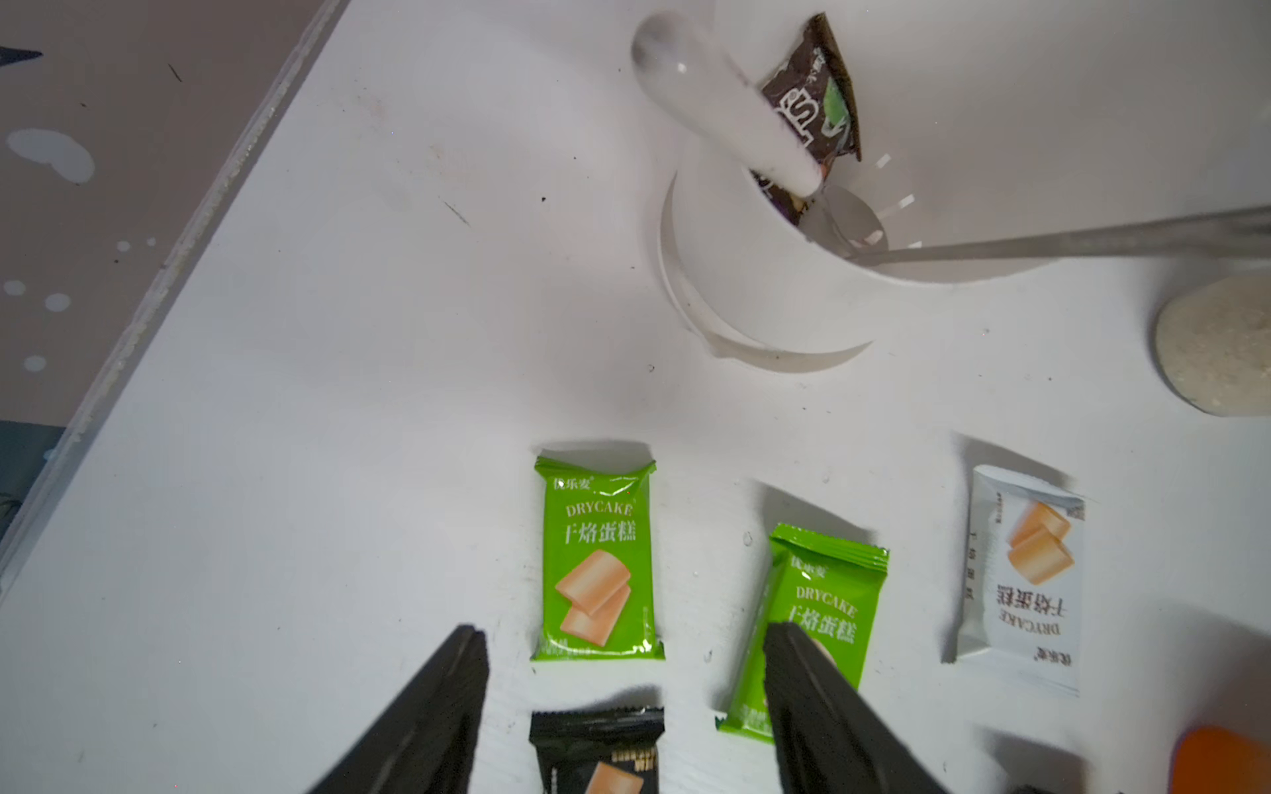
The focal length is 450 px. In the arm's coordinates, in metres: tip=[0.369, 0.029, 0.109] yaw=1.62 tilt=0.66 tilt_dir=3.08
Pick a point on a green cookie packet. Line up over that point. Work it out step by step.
Green cookie packet: pixel (596, 557)
Going straight down, the gripper lands at: (610, 565)
Offset right in the image ≈ -0.006 m
Offset up in the image ≈ 0.003 m
Image right, in the arm's axes = (cos(yaw), sin(yaw)) = (cos(1.62), sin(1.62)) = (-0.049, 0.999)
Image up, in the arm's axes = (-sin(yaw), cos(yaw)) = (-0.999, -0.049)
Move = offset right × image right + offset up × image up = -0.006 × (-0.049, 0.999) + 0.003 × (-0.999, -0.049) = (-0.003, -0.006) m
Goal = tip + move = (0.369, 0.029) + (-0.003, -0.006) = (0.366, 0.023) m
Distance to move = √((-0.003)² + (-0.006)²) = 0.007 m
Already lined up (within 0.02 m)? 0.007 < 0.02, so yes
